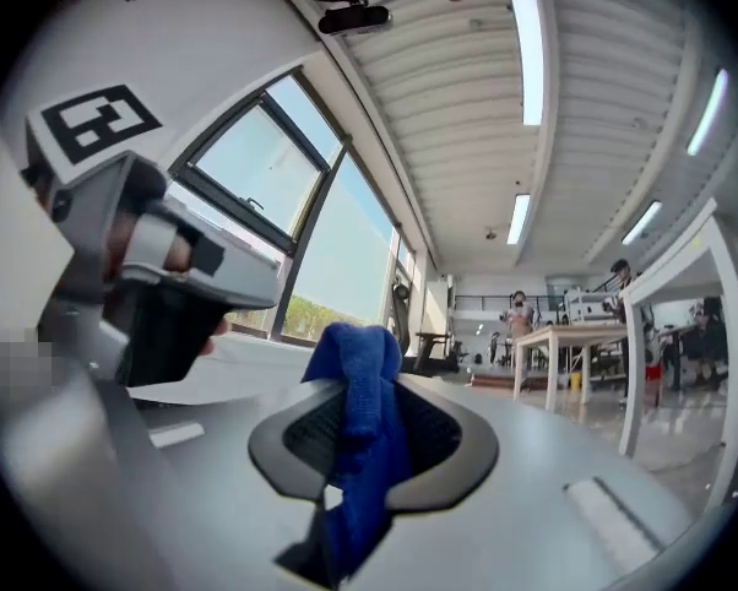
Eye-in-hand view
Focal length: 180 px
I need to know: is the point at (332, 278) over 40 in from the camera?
Yes

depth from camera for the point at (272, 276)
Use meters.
0.126 m

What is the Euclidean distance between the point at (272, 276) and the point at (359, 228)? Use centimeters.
213.6 cm

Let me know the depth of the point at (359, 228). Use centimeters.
211.5 cm

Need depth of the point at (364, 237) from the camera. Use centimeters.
220.7 cm

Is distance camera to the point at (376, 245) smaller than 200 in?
Yes

